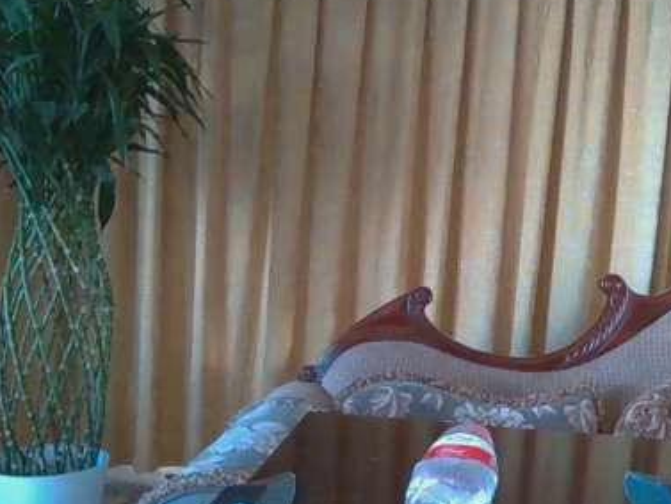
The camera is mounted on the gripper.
The image puts point 394,408 at a depth of 5.8 ft.
The vector from point 234,285 to point 394,408 has a length of 3.7 ft.
The real-world distance between point 321,36 and point 650,355 is approximately 5.3 ft.
Measured from the camera, point 321,36 sits behind point 456,460 by 6.8 ft.
The z-distance from the camera to point 141,187 is 9.0 ft.
In this photo, of point 246,316 and point 650,355, the one closer to the camera is point 650,355.
